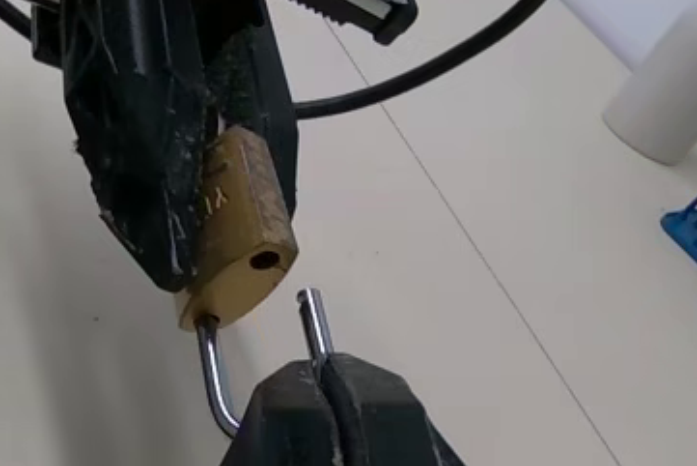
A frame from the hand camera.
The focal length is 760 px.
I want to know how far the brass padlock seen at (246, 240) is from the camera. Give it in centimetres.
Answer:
11.3 cm
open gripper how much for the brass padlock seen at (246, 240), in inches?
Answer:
0.6 in
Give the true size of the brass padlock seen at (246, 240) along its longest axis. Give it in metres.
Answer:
0.032 m
